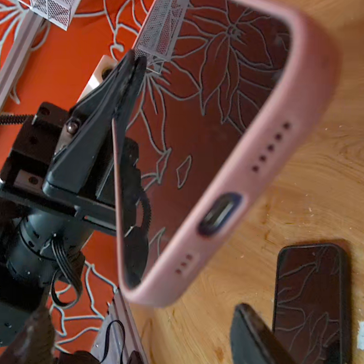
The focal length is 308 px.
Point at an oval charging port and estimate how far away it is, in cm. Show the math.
Pixel: (220, 211)
Edges: (203, 235), (235, 192)
Span in the image = √((235 − 203)² + (235 − 192)²) = 54 px
Actual span ≈ 1.1 cm
Depth = focal length × actual span / span in the image = 308 × 1.1 / 54 = 6.3 cm
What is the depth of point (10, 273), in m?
0.254
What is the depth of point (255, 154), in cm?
5.5
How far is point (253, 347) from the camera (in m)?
0.076
